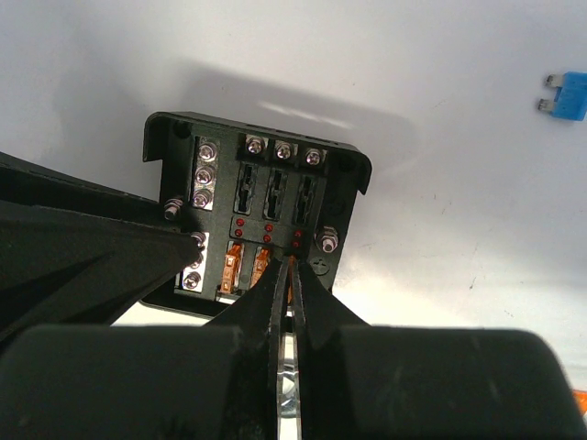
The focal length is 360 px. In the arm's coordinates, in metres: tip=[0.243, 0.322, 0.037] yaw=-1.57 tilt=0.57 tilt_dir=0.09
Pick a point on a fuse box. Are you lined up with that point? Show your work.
Fuse box: at (261, 215)
Spot straight below the gripper: (288, 238)
Error right in the image ~ -0.009 m
Error up in the image ~ 0.019 m
Image right, in the arm's axes = (cos(yaw), sin(yaw)) = (cos(-1.57), sin(-1.57)) = (0.001, -1.000)
Image up, in the arm's axes = (-sin(yaw), cos(yaw)) = (1.000, 0.001)
Move = error right * image right + error up * image up = -0.009 * (0.001, -1.000) + 0.019 * (1.000, 0.001) = (0.019, 0.009) m
Goal = tip + move = (0.243, 0.322) + (0.019, 0.009) = (0.262, 0.331) m
Distance to move = sqrt(0.019**2 + 0.009**2) = 0.021 m
Lined up (within 0.02 m)? 0.021 >= 0.02, so no
